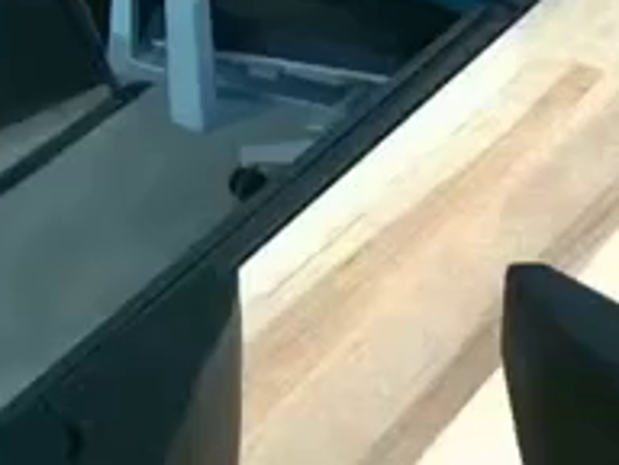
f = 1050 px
What's the length of the vector from pixel <133, 366> to pixel <11, 311>? Use cm. Digits only.
163.2
Which object, pixel <133, 366> or pixel <11, 311>, has more distance to the camera?
pixel <11, 311>
Pixel <575, 146> closer than pixel <78, 230>?
yes
